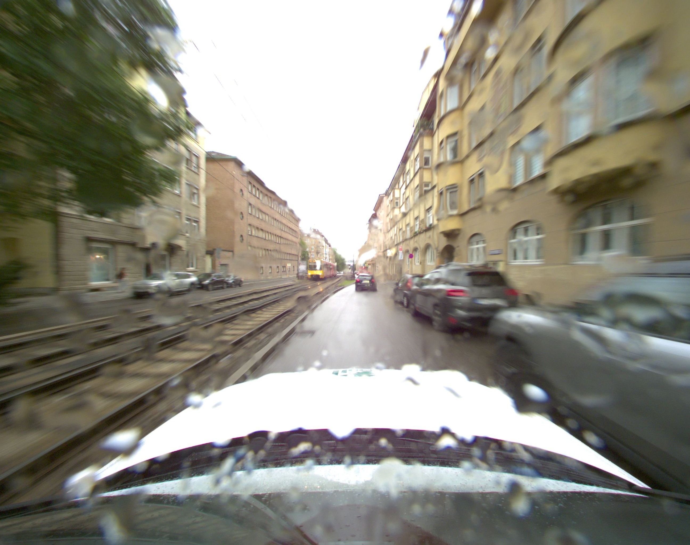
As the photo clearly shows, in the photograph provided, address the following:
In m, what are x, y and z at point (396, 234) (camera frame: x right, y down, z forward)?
(7.43, -5.80, 41.40)

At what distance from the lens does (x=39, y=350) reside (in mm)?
5441

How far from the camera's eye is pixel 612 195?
6.72 m

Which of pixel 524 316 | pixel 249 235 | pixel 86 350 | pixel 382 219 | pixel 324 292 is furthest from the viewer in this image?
pixel 382 219

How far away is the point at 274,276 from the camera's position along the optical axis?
5376cm

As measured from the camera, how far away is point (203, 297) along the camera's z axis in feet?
51.9

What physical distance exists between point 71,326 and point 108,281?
1409 centimetres

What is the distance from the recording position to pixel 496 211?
1214cm

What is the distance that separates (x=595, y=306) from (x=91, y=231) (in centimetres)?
2299

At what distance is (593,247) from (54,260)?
2465 centimetres

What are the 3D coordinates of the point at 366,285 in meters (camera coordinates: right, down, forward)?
(1.30, 1.12, 20.10)

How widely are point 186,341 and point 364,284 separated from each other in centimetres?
1504

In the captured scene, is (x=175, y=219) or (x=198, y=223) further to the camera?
(x=198, y=223)

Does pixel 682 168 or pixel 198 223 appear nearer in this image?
pixel 682 168

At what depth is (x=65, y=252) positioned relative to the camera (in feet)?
47.8

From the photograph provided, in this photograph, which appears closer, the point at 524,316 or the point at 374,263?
the point at 524,316

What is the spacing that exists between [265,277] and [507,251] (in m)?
43.2

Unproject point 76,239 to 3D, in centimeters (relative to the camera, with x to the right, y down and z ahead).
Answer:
(-1605, -183, 1518)

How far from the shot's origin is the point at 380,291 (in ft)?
65.9

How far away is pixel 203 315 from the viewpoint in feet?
30.3

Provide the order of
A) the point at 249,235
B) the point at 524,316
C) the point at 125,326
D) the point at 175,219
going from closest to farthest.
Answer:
the point at 524,316, the point at 125,326, the point at 175,219, the point at 249,235

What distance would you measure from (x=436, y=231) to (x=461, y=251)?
4.95 m

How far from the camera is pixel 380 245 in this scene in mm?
58721
